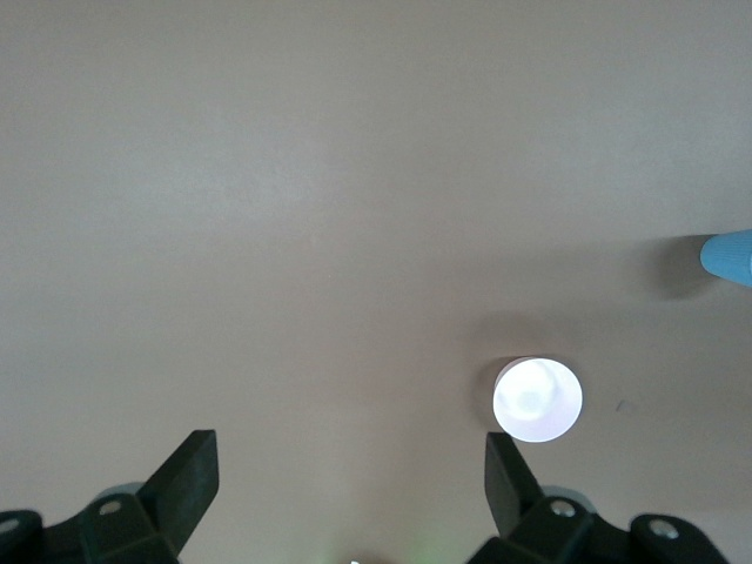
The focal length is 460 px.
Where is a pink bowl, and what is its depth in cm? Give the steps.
Location: (538, 400)
Endpoints: (492, 400), (583, 400)
Apparent size = 583 − 492 = 91 px
Real size ≈ 12.3 cm
Depth = focal length × real size ÷ apparent size = 460 × 12.3 ÷ 91 = 62.2 cm
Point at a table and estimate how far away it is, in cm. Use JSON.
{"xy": [351, 452], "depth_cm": 67.7}
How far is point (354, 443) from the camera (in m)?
0.674
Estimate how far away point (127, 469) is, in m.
0.693
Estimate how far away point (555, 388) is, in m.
0.638
